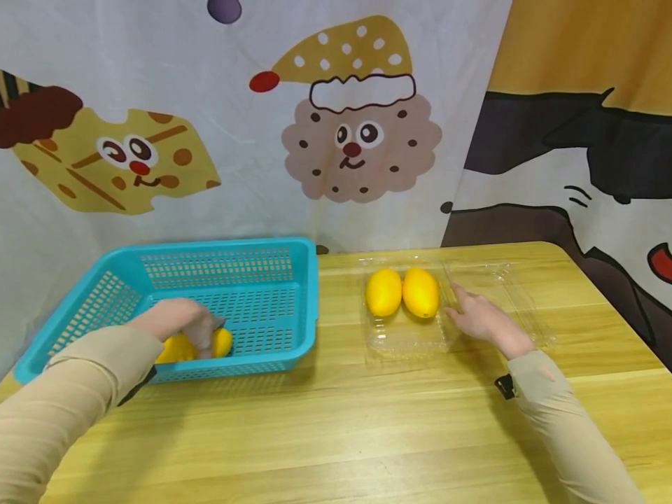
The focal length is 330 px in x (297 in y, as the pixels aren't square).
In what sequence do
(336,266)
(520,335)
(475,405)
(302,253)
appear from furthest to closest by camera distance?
(336,266) > (302,253) > (475,405) > (520,335)

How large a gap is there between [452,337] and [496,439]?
0.168 meters

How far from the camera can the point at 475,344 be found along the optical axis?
1.709ft

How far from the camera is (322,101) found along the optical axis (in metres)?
0.459

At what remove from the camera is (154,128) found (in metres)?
0.505

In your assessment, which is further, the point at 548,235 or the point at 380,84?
the point at 548,235

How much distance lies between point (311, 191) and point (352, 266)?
0.653 ft

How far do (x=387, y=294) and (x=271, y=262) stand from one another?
0.227 metres

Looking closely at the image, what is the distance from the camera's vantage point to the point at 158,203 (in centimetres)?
60.2

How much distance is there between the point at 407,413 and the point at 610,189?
21.73 inches

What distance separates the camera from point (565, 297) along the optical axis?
0.585m

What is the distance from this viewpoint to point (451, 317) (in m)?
0.488

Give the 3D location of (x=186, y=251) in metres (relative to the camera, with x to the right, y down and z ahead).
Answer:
(-0.256, 0.000, 0.606)

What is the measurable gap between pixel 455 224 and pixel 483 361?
31.5 centimetres

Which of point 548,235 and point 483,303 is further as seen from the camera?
point 548,235

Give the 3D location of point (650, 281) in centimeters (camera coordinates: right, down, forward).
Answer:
(54.1, 5.6, 50.4)

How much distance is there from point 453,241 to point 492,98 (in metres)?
0.334

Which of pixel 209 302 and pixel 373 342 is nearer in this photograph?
pixel 373 342

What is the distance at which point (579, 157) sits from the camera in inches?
22.71

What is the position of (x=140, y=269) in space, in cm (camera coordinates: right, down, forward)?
(-33.7, 3.5, 61.7)

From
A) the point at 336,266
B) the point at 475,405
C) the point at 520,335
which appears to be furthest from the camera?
the point at 336,266

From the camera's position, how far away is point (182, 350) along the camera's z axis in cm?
47.9

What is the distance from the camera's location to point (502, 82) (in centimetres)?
45.8
